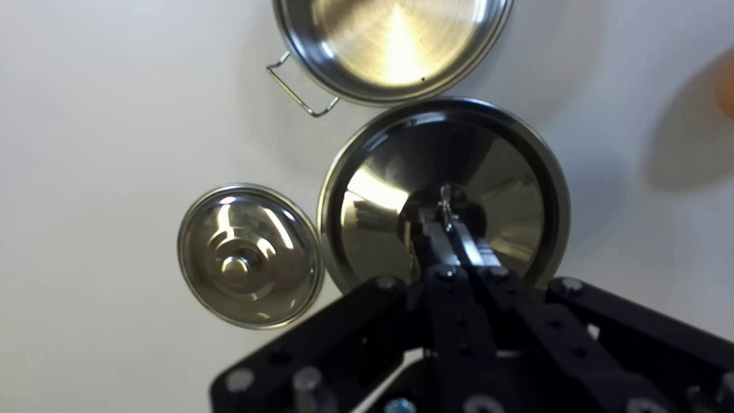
Q1. Estimate the distance from the camera to the point at (518,162).
a) 17.6 cm
b) 38.4 cm
A1. a)

Q2. the point at (99,77) or the pot located at (395,48) nearer to camera
a) the pot located at (395,48)
b) the point at (99,77)
A2. a)

Q3. Is the point at (247,142) further back in the scene than the point at (118,268)?
a) No
b) Yes
A3. a)

Q4. Can you estimate how far the pot located at (395,48) is from the point at (15,360)?
a) 171.6 cm
b) 35.5 cm
c) 101.5 cm
d) 60.0 cm
A4. b)

Q5. I want to know how far the point at (436,364) is from the camera.
a) 15.8 cm
b) 4.8 cm
c) 8.7 cm
A5. c)

Q6. Are the camera and the point at (15,360) more than 20 cm apart?
a) Yes
b) No
A6. a)

Q7. If I drew a straight line from the point at (247,142) to the point at (436,364), how long would it be?
a) 18.8 cm
b) 32.6 cm
A7. a)

